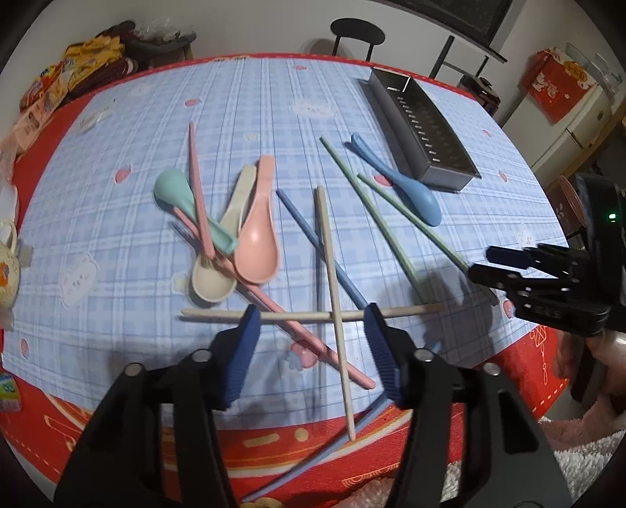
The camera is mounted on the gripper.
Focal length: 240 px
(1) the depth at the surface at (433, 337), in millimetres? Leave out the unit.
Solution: 198
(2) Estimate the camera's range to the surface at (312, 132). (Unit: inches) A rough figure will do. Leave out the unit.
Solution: 11
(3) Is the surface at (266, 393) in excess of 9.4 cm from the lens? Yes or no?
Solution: Yes.
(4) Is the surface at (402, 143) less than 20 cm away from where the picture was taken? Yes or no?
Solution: No.
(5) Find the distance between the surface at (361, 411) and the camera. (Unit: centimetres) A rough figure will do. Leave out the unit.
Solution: 16
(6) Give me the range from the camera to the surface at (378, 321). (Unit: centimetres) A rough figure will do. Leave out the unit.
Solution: 10
